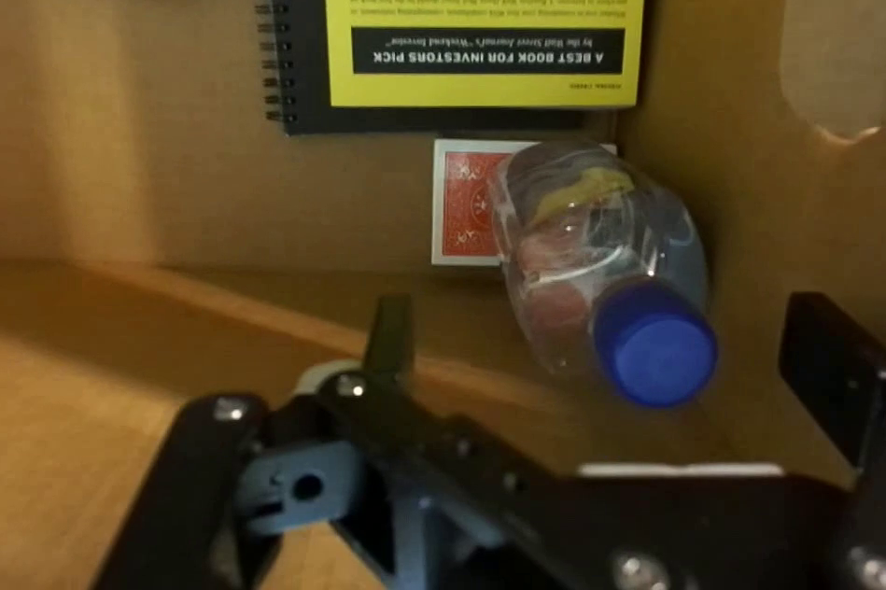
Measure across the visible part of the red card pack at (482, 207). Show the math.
Actual size ≈ 6.5 cm
Endpoints: (481, 265), (485, 140)
Apparent size = √((485 − 481)² + (265 − 140)²) = 125 px
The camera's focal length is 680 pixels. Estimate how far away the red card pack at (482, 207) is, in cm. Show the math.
Distance from the camera = focal length × actual size ÷ apparent size = 680 × 6.5 ÷ 125 = 35.4 cm
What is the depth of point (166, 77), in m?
0.332
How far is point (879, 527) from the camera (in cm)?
7.5
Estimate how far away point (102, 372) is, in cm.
24.5
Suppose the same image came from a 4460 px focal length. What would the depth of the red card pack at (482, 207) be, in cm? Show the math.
Distance from the camera = focal length × actual size ÷ apparent size = 4460 × 6.5 ÷ 125 = 231.9 cm
